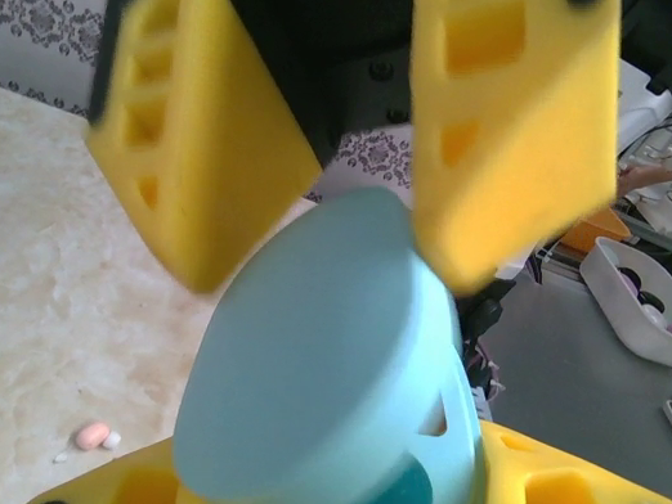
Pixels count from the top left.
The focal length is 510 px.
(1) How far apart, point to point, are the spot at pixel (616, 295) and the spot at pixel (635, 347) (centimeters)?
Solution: 8.8
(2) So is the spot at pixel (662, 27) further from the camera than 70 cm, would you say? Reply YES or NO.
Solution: NO
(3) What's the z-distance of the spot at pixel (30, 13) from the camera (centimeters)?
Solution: 65.8
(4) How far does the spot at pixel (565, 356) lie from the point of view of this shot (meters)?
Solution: 0.674
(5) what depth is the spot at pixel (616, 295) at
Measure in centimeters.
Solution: 78.5
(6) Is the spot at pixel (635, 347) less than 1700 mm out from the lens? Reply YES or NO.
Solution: YES
